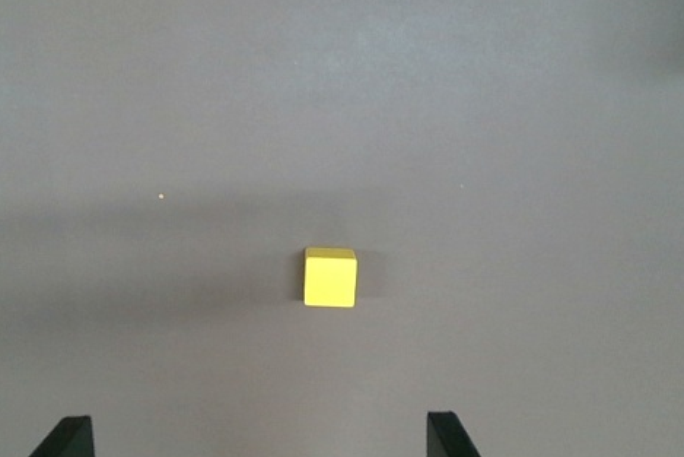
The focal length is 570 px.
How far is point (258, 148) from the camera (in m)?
0.572
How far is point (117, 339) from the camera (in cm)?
61.4
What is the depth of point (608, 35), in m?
0.545
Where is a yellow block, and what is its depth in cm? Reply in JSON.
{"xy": [328, 266], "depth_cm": 54.5}
